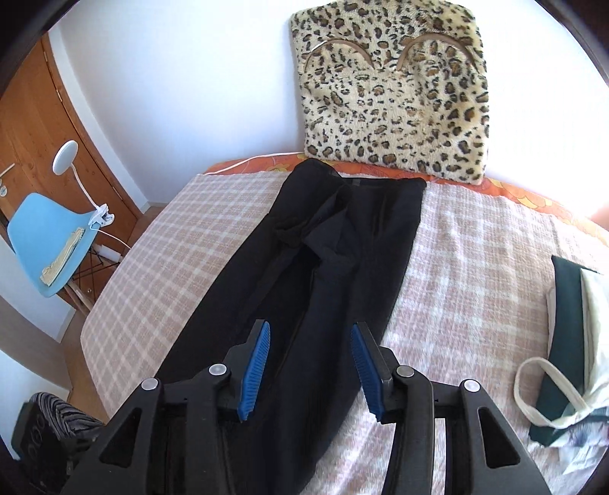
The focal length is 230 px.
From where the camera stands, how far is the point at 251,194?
17.09 inches

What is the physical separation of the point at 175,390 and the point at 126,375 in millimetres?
329

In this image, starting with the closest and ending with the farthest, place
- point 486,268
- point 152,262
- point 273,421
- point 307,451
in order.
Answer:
1. point 307,451
2. point 273,421
3. point 486,268
4. point 152,262

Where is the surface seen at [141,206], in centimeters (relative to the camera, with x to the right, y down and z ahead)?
(-124.3, -43.6, 141.5)

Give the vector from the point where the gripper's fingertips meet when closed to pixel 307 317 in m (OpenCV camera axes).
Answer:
(0.000, 0.019, 0.114)

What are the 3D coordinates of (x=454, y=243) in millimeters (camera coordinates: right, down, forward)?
(184, -27, 251)

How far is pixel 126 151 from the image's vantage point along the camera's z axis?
1.012 metres

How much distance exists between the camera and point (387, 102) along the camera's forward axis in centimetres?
32.1

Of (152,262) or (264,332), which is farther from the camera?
(152,262)

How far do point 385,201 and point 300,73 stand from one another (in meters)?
0.324

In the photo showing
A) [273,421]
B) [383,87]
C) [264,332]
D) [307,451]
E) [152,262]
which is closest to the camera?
[264,332]

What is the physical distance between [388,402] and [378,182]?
0.345 m

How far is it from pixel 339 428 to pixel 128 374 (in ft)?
1.057

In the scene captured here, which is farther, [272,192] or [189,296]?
[272,192]

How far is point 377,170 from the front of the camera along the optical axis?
0.390 meters

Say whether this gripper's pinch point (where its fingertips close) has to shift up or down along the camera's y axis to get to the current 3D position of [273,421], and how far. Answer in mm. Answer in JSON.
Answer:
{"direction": "down", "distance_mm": 113}

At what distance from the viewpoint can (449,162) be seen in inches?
12.20

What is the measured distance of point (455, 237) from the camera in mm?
257

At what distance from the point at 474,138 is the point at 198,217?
53.8cm

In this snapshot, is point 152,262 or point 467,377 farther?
point 152,262

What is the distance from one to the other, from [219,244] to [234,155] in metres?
0.504

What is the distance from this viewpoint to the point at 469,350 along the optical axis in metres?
0.179

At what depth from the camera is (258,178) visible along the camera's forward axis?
46.7 cm

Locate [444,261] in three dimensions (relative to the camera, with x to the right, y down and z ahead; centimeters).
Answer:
(16.3, -0.4, 24.3)

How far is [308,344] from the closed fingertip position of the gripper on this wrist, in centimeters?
10.7

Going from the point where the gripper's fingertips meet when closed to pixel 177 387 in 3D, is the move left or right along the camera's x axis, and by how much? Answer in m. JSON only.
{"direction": "left", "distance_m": 0.048}

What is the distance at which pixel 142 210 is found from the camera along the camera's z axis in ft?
4.684
